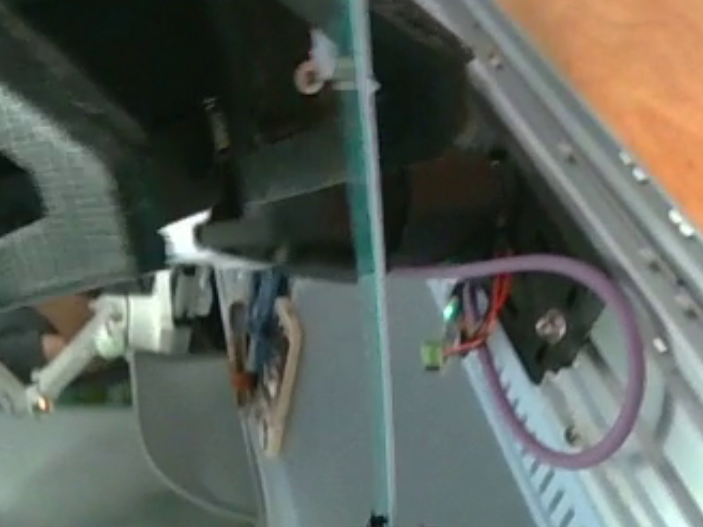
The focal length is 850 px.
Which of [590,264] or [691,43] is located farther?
[590,264]

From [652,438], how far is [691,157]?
111 mm

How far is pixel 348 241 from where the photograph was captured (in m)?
0.367

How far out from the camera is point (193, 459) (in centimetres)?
95.2

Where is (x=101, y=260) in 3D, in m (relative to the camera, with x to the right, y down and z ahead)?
(-0.027, 0.000, 0.094)

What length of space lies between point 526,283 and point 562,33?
12.3 cm

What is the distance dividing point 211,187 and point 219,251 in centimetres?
20.0

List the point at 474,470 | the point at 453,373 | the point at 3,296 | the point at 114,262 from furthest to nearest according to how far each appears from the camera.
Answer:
the point at 453,373, the point at 474,470, the point at 3,296, the point at 114,262

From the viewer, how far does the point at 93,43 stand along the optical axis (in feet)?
0.520

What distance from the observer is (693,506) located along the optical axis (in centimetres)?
30.8

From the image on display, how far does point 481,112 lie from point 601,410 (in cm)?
17.8

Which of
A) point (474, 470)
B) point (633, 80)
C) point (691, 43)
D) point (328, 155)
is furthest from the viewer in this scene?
point (474, 470)

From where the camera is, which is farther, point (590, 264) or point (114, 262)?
point (590, 264)

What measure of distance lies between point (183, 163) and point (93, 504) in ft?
10.232

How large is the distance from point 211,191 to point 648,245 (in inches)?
8.81

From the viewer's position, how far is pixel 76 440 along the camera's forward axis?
2.948 meters

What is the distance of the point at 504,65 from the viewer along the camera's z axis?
458 millimetres

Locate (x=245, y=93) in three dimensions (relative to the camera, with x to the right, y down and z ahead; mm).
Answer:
(-20, -33, 163)

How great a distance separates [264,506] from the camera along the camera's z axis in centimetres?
87.0

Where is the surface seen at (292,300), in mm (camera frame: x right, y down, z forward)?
(-55, 35, 795)

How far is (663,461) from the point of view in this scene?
1.056 feet

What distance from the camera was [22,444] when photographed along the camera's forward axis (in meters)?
2.911

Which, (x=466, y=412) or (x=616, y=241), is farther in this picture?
(x=466, y=412)
